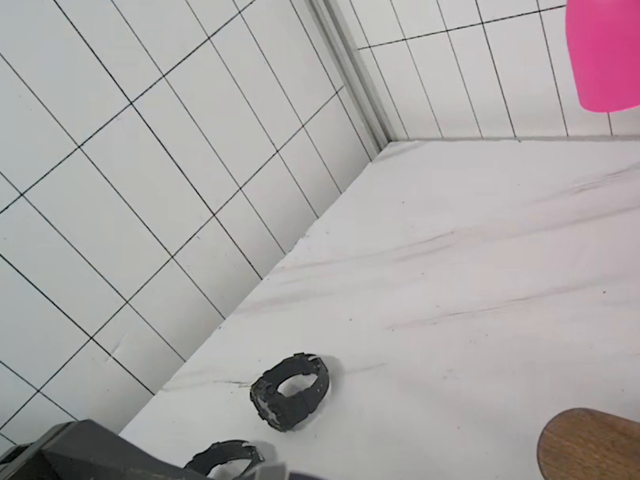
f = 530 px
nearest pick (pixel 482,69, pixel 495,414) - Pixel 495,414
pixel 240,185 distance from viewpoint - 81 centimeters
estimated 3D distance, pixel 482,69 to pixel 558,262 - 31 centimeters
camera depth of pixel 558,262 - 50 centimeters
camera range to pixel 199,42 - 76 centimeters
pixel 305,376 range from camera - 57 centimeters
